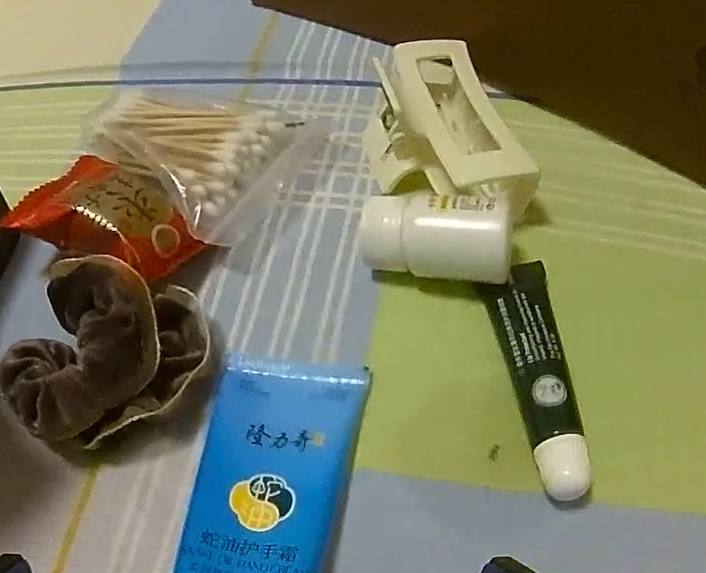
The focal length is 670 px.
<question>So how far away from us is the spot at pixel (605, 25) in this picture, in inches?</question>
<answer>Close to 9.1 in.</answer>
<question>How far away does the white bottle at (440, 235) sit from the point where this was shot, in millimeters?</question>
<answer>Approximately 213 mm.</answer>
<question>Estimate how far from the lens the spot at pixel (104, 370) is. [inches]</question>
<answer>I'd estimate 7.3 in.</answer>
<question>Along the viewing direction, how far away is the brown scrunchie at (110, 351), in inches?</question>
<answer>Roughly 7.4 in from the viewpoint.</answer>
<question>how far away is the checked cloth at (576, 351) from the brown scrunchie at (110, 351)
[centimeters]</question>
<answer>~14.4 cm</answer>
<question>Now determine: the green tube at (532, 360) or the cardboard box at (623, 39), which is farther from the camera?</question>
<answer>My answer is the cardboard box.</answer>
